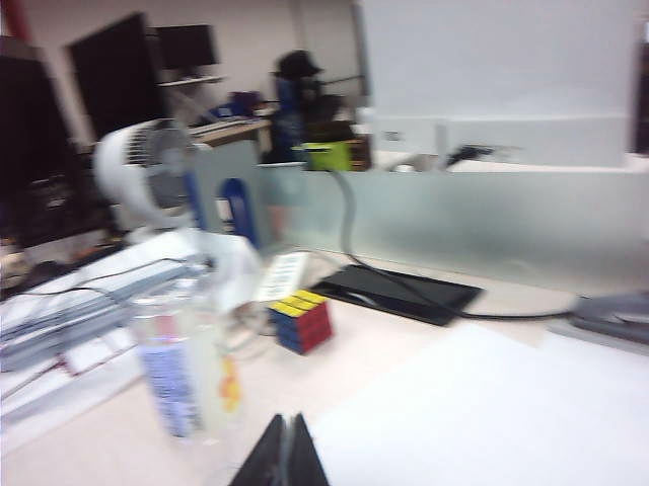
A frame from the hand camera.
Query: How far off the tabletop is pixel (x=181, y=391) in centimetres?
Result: Around 14.3 cm
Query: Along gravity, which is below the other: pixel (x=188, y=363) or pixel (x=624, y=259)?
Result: Pixel (x=624, y=259)
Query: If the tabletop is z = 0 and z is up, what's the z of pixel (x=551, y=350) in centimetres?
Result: Around 0.0 cm
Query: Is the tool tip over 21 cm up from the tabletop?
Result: Yep
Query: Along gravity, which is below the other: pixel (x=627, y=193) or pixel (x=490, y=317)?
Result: Pixel (x=490, y=317)
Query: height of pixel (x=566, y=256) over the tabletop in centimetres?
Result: Around 4.8 cm
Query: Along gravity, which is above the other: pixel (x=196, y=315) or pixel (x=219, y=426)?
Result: Pixel (x=196, y=315)
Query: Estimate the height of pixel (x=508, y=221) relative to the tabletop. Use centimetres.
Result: Around 9.0 cm
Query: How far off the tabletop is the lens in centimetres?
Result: Around 34.1 cm
